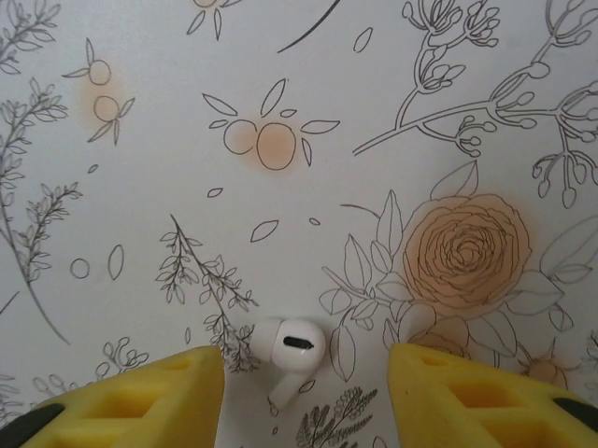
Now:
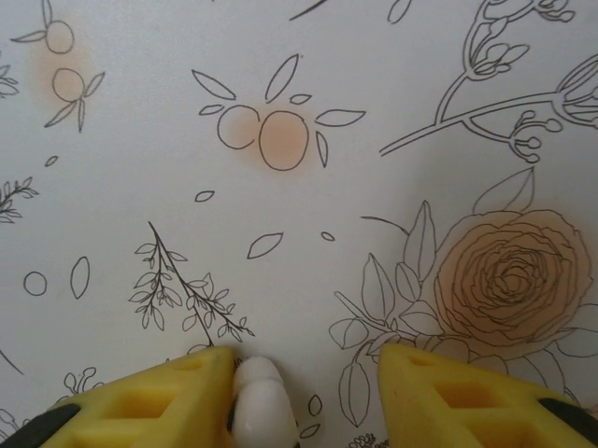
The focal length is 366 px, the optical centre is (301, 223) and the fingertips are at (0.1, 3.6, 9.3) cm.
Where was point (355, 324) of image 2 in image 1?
[340, 293]
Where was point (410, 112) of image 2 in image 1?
[375, 120]
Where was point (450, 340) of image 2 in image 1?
[419, 304]
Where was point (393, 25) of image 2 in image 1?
[358, 54]
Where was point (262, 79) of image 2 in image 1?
[257, 99]
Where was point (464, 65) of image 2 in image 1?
[416, 82]
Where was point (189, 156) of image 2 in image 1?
[201, 161]
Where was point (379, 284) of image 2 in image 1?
[358, 259]
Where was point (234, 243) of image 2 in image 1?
[240, 229]
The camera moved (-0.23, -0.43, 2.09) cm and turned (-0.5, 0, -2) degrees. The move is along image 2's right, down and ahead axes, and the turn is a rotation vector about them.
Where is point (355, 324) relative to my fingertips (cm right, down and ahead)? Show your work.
Match in image 1: (340, 293)
Lens distortion: small
With the camera's turn undone = (340, 293) rotated by (0.5, 0, 2) degrees = (338, 291)
Shift in y = 291 - 324 = -33 px
Pixels from centre = 291 - 223 = 68 px
Depth = (focal length * move down - pixels from centre * move ahead) / shift = (366 * (-0.43) - 68 * 2.09) / (-33) = (-157.38 - 142.12) / (-33) = -299.5 / (-33) = 9.1 cm
Right of the camera = (x - centre x) * depth / focal length = (355 - 301) * 9.1 / 366 = 1.3 cm
Down from the camera = (y - centre y) * depth / focal length = (324 - 223) * 9.1 / 366 = 2.5 cm
Offset = (right, down, depth) - fingertips = (1.3, 2.5, 9.1) - (0.1, 3.6, 9.3) = (1.2, -1.1, -0.2) cm
Is that point where the fingertips would close? maybe
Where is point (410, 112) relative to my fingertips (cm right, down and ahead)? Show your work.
Match in image 1: (375, 120)
Lens distortion: small
With the camera's turn undone = (375, 120) rotated by (0.5, 0, 2) degrees = (379, 119)
Shift in x = 379 - 410 = -31 px
Pixels from centre = 379 - 301 = 78 px
Depth = (focal length * move right - pixels from centre * move ahead) / shift = (366 * (-0.23) - 78 * 2.09) / (-31) = (-84.18 - 163.02) / (-31) = -247.2 / (-31) = 8.0 cm
Right of the camera = (x - centre x) * depth / focal length = (410 - 301) * 8.0 / 366 = 2.4 cm
Down from the camera = (y - centre y) * depth / focal length = (112 - 223) * 8.0 / 366 = -2.4 cm
Offset = (right, down, depth) - fingertips = (2.4, -2.4, 8.0) - (0.1, 3.6, 9.3) = (2.3, -6.0, -1.3) cm
Is that point where the fingertips would close? no
